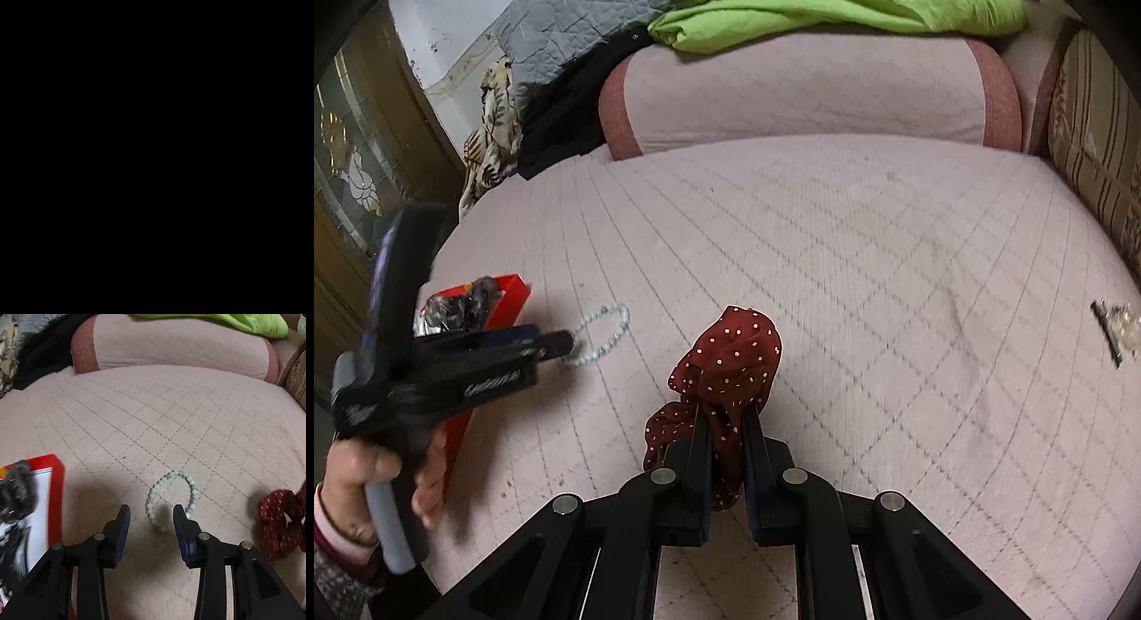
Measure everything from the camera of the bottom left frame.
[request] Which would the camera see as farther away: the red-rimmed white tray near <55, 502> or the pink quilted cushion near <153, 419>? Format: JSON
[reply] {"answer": "pink quilted cushion"}
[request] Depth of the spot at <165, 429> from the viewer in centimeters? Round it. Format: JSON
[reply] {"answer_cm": 20}
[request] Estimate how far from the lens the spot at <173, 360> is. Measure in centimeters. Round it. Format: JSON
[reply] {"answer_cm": 36}
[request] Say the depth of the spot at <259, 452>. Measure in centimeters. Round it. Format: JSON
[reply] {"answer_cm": 18}
